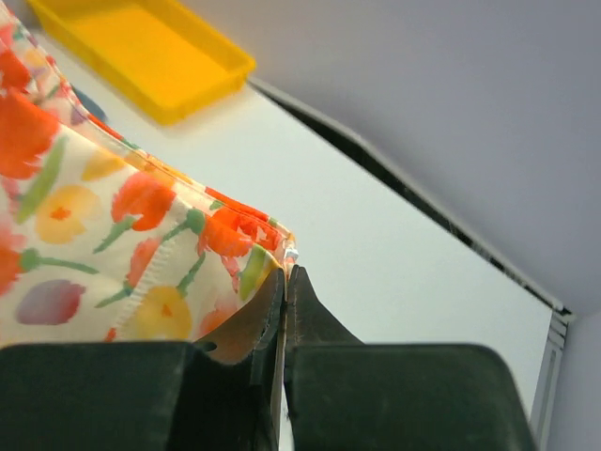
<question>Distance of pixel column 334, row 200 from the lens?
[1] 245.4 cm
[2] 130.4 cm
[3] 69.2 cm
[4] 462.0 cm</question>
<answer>3</answer>
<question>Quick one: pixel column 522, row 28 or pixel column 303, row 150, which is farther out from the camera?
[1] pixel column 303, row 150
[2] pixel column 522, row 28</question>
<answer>1</answer>
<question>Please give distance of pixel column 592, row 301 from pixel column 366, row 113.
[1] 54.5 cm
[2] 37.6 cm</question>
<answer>1</answer>
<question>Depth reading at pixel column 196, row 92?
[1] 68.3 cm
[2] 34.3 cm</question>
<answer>1</answer>
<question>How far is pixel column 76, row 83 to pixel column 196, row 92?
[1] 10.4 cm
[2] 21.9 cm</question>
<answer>2</answer>
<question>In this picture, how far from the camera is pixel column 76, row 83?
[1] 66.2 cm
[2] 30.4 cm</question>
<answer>1</answer>
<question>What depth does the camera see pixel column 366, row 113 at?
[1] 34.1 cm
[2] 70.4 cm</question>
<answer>2</answer>
